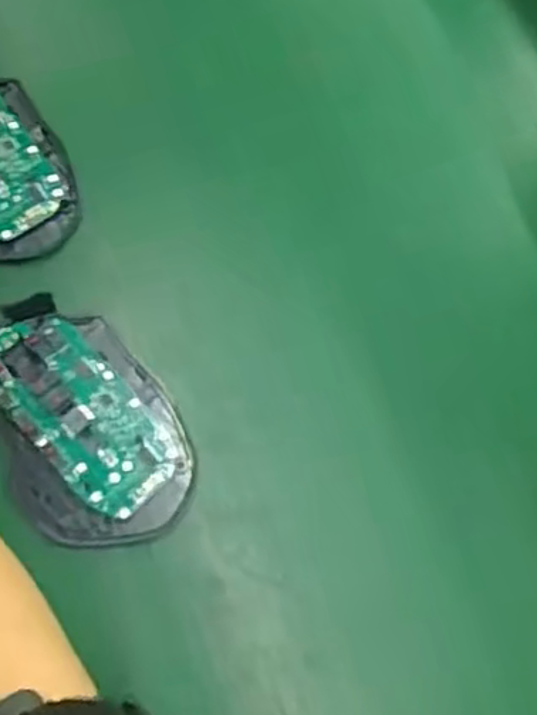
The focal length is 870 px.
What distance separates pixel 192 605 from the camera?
376 mm

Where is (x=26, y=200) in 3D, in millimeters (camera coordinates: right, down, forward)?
(-119, -77, 417)

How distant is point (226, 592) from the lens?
1.233ft

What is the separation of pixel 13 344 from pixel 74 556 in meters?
0.098

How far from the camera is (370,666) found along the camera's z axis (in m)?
0.621

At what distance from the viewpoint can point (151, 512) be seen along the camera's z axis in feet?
1.239

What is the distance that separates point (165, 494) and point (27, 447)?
64mm

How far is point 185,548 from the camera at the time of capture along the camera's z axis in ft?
1.237

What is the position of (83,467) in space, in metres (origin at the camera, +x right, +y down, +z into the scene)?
(-0.080, 0.046, 0.378)

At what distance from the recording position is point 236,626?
37.5 centimetres

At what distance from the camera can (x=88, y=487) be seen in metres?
0.377

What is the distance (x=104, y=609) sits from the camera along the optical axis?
0.379 meters

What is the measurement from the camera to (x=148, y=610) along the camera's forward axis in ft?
1.238

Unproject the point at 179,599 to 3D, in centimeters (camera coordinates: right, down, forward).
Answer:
(-3.8, 9.9, 37.7)
